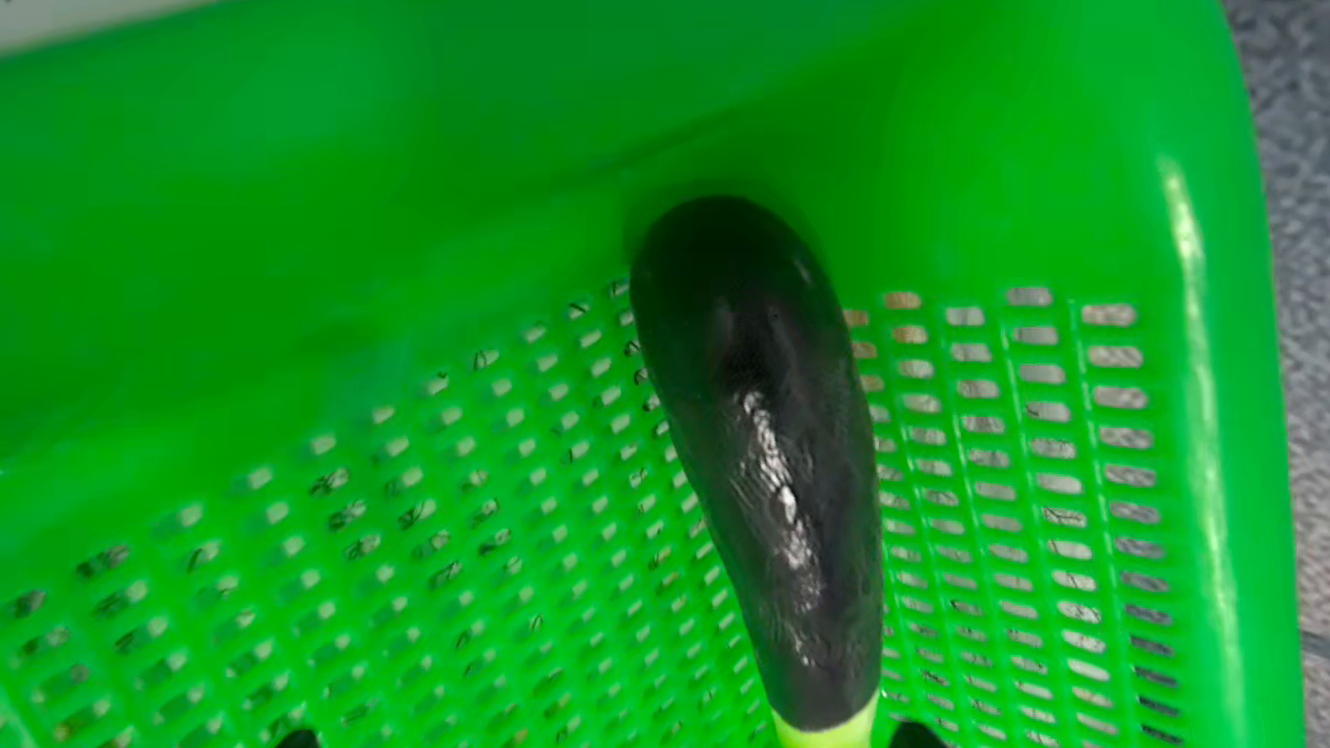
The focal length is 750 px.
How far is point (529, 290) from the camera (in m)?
0.151
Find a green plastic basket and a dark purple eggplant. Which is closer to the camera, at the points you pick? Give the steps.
Green plastic basket: pixel (1195, 248), depth ≈ 10.8 cm
Dark purple eggplant: pixel (765, 459), depth ≈ 13.9 cm
Depths: 10.8 < 13.9
Answer: green plastic basket
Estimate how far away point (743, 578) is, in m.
0.155
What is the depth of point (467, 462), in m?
0.150
